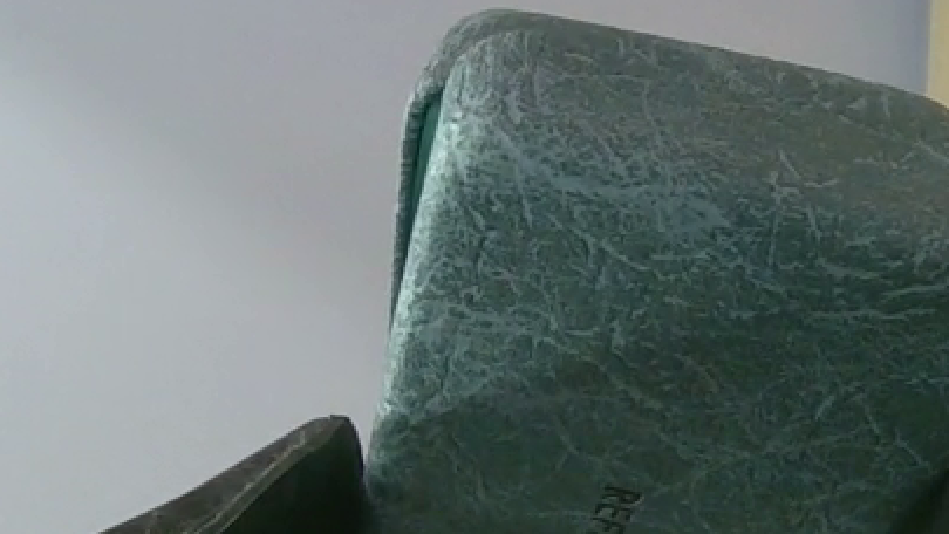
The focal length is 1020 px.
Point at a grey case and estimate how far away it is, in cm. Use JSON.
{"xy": [725, 310], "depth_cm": 10.5}
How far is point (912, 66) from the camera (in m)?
0.771
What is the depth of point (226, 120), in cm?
66.0
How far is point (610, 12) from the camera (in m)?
0.721
